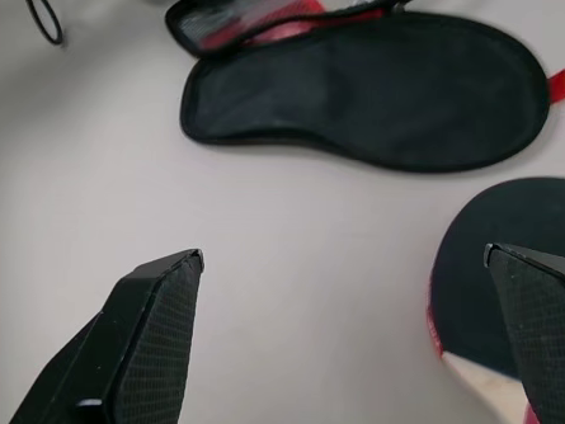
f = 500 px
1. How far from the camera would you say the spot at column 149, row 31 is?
0.447 metres.
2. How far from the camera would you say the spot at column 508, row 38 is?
0.378 metres.
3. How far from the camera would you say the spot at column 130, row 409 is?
0.065 metres.
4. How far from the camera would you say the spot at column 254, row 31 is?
0.400 metres.
